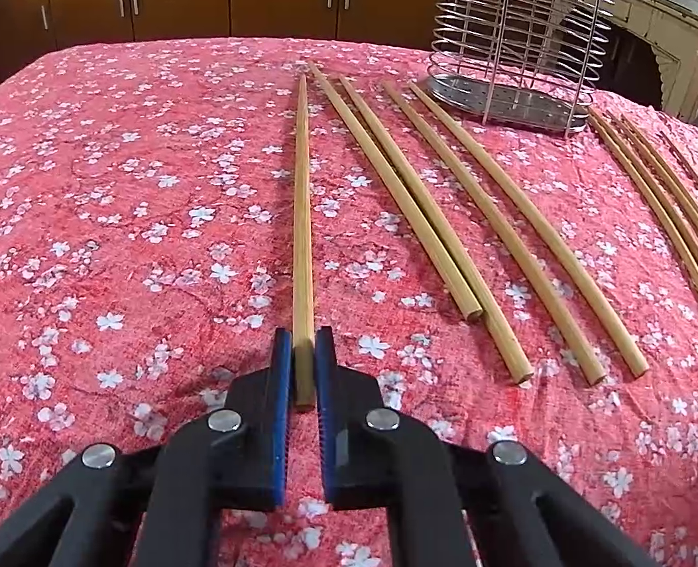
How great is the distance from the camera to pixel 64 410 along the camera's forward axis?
0.10m

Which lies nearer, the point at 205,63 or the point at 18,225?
the point at 18,225

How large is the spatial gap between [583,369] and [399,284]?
8.0cm

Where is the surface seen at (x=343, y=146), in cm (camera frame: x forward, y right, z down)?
(21.9, -0.2, -7.6)

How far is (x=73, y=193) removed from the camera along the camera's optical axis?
0.17m

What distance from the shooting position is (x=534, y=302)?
157mm

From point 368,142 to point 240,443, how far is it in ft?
0.60

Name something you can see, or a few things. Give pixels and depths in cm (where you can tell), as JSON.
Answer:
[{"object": "flowered tablecloth", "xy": [74, 237], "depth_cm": 15.0}, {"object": "wire chopstick holder", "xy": [516, 26]}, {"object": "loose chopsticks", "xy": [439, 224], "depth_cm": 17.4}]

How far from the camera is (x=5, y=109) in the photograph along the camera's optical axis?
0.23 meters

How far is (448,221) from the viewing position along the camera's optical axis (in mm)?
185

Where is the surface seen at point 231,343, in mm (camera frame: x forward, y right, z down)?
(129, -38, 20)

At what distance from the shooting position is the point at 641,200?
0.742ft

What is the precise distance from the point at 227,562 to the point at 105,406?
6.0 centimetres

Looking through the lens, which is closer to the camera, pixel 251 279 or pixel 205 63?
pixel 251 279

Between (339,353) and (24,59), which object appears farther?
(24,59)

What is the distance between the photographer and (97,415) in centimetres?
10.3

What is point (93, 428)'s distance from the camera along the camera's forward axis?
0.330ft

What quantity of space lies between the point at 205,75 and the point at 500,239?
252mm
